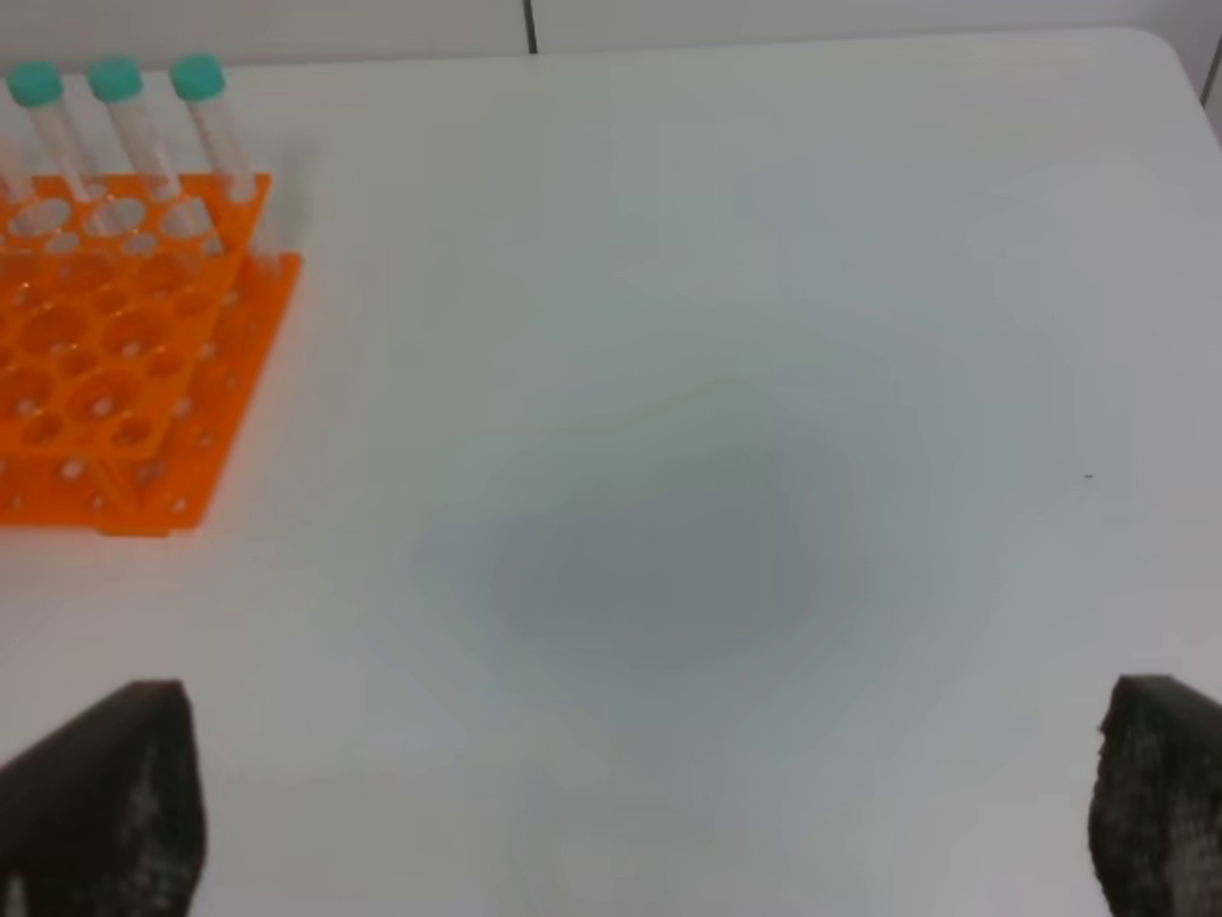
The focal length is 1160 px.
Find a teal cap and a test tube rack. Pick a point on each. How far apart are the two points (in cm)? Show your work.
Teal cap: at (197, 77), depth ≈ 46.8 cm
Test tube rack: at (138, 329), depth ≈ 47.4 cm
Difference in the image plane ≈ 10.3 cm
Depth difference = 47.4 - 46.8 = 0.6 cm
Total distance = sqrt(difference in the image plane^2 + depth difference^2) = sqrt(10.3^2 + 0.6^2) = 10.3 cm
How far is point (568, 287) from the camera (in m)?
0.54
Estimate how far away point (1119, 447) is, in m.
0.46
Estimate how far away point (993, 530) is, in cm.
44.2
